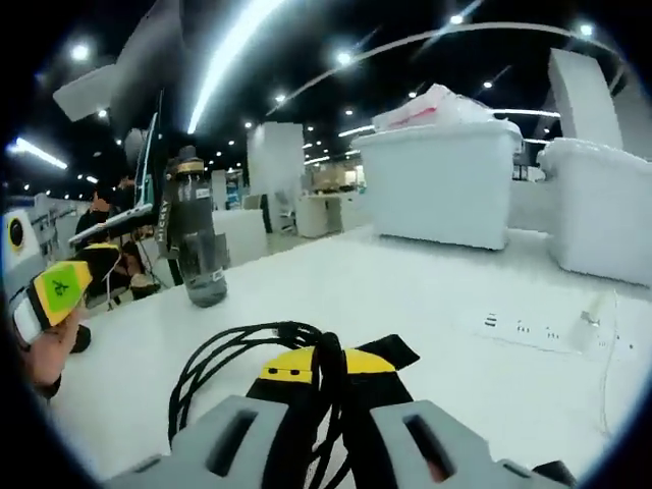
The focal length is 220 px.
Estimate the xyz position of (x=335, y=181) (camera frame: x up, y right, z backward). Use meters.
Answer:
(1.242, 0.000, -4.127)

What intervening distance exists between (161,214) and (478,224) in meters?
0.562

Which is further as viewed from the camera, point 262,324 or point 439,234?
point 439,234

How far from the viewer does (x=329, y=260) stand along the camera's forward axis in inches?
18.05

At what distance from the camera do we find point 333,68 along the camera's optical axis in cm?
245.0

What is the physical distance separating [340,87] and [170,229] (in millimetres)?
4314

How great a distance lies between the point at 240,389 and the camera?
0.143 meters

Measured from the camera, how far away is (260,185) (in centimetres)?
459.6

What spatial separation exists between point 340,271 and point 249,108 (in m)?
4.658

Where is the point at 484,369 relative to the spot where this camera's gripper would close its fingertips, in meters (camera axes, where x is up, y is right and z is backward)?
(-0.052, 0.117, -0.002)

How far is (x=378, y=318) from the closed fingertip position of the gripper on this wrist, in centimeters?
12.2

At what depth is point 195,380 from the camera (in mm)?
138

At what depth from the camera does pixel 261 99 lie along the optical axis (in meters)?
3.339

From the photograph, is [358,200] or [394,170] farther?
[358,200]

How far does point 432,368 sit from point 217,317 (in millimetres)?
274

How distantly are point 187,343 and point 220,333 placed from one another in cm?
4.9

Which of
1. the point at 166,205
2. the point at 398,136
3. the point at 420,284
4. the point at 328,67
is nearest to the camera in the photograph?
the point at 166,205

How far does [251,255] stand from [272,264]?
1603 millimetres

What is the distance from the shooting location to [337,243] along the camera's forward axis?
22.54 inches

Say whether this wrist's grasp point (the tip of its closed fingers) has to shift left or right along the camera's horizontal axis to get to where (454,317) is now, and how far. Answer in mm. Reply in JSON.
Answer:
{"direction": "right", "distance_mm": 127}

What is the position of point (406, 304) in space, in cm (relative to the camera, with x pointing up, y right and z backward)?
(-7.7, 9.2, -26.1)

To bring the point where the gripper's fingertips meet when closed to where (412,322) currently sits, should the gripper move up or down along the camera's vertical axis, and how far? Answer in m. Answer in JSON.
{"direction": "down", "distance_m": 0.032}

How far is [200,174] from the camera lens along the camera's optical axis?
26.1 centimetres

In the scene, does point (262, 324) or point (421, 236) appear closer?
point (262, 324)

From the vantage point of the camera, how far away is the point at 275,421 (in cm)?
4.6

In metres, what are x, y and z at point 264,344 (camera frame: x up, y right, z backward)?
(-0.108, -0.077, -0.206)

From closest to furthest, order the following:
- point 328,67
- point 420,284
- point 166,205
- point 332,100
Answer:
point 166,205, point 420,284, point 328,67, point 332,100
